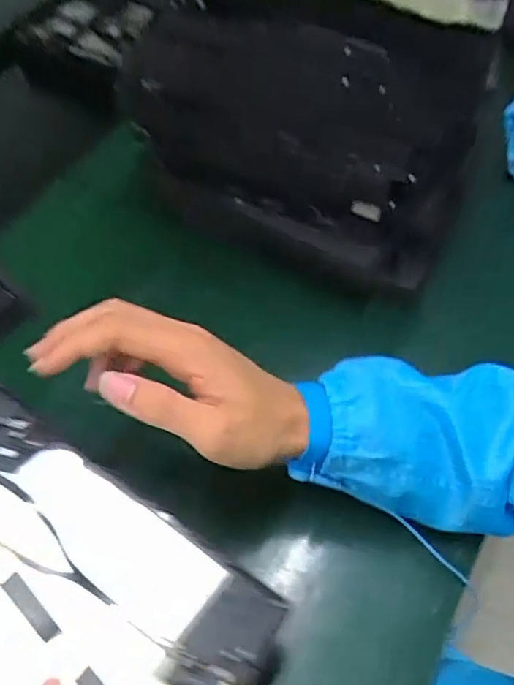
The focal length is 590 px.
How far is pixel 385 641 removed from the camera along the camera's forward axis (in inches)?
13.98

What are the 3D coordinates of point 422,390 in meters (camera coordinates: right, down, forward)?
(0.107, 0.036, 0.379)

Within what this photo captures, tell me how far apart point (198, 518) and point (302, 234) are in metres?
0.265

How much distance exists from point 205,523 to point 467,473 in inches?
7.34

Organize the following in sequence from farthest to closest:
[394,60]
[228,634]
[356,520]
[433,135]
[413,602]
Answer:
[433,135], [394,60], [356,520], [413,602], [228,634]

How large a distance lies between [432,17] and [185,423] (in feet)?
1.024

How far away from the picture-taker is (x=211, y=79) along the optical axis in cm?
51.1

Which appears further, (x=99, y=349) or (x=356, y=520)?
(x=356, y=520)

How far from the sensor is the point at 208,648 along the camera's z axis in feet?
0.929

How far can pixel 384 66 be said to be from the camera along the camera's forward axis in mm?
467

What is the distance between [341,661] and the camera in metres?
0.348

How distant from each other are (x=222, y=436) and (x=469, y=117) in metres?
0.342

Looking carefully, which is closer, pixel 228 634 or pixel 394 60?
pixel 228 634

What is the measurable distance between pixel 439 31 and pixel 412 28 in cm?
1.8

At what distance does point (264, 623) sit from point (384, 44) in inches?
15.43

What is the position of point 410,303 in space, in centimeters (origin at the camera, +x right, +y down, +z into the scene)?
(14.2, -2.7, 56.4)

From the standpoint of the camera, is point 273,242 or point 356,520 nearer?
point 356,520

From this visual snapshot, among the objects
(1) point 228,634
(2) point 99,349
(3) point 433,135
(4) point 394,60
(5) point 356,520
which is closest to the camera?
(1) point 228,634

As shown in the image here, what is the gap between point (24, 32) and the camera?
75.4cm

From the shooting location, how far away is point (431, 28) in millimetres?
446

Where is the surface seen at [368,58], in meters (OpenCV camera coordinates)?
(0.078, -0.184, 0.468)

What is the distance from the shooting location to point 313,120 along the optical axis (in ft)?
1.677

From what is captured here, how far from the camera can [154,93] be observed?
523mm
